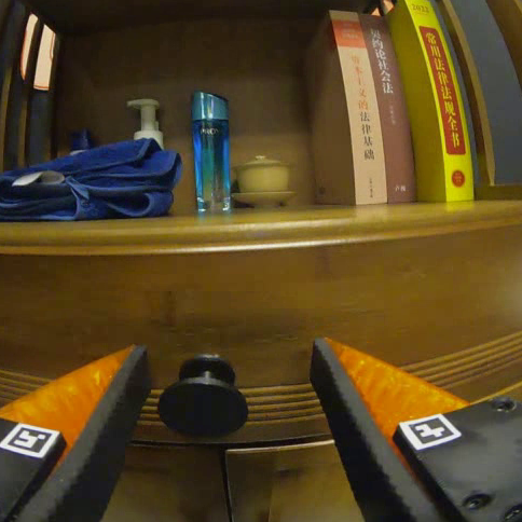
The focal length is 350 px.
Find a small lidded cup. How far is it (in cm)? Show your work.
Position in the image: (263, 177)
Opposite edges: (236, 181), (290, 181)
Apparent size = 290 - 236 = 54 px
Physical size ≈ 8.2 cm
Depth = focal length · physical size / apparent size = 350 · 8.2 / 54 = 53.1 cm
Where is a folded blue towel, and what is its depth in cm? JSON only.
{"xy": [82, 182], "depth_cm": 34.5}
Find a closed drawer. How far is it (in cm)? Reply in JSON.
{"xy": [222, 315], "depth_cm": 19.8}
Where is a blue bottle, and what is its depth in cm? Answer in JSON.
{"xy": [210, 151], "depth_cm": 54.1}
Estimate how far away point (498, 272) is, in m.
0.200
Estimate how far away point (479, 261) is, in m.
0.200
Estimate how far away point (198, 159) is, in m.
0.547
